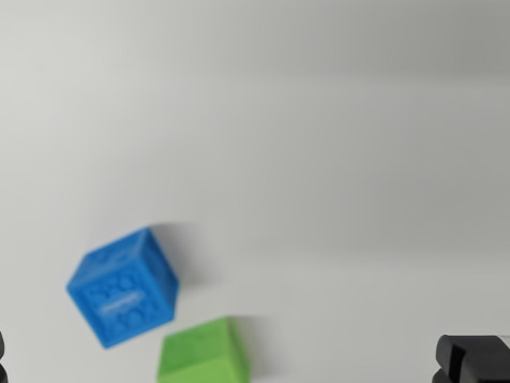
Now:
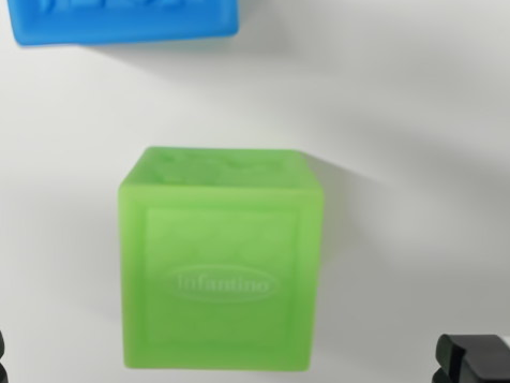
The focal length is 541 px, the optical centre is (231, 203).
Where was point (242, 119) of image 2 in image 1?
[198, 313]
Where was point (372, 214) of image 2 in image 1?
[270, 329]
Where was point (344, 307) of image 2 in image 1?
[277, 371]
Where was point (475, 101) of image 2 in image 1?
[291, 273]
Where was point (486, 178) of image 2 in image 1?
[312, 299]
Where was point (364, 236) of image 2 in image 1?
[271, 339]
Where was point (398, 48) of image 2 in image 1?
[248, 266]
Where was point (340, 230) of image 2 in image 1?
[259, 341]
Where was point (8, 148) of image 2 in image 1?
[108, 359]
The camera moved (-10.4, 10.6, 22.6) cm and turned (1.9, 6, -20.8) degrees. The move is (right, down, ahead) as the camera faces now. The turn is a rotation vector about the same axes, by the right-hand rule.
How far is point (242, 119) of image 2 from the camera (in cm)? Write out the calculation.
Same point in image 1: (198, 313)
Lens distortion: small
Corrected for the turn = (198, 313) rotated by (-1.9, -6, 20.8) degrees = (100, 304)
Disparity in y = 304 − 119 = 185 px
Pixels from centre = 304 − 203 = 101 px
Depth = (focal length × move down − pixels from centre × move ahead) ÷ disparity = (541 × 10.6 − 101 × 22.6) ÷ 185 = (5734.6 − 2282.6) ÷ 185 = 3452 ÷ 185 = 18.7 cm
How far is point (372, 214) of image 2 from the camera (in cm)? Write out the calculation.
Same point in image 1: (270, 329)
Lens distortion: small
Corrected for the turn = (270, 329) rotated by (-1.9, -6, 20.8) degrees = (164, 344)
Disparity in x = 164 − 372 = -208 px
Pixels from centre = 164 − 231 = -67 px
Depth = (focal length × move right − pixels from centre × move ahead) ÷ disparity = (541 × (-10.4) − (-67) × 22.6) ÷ (-208) = (-5626.4 − (-1514.2)) ÷ (-208) = -4112.2 ÷ (-208) = 19.8 cm
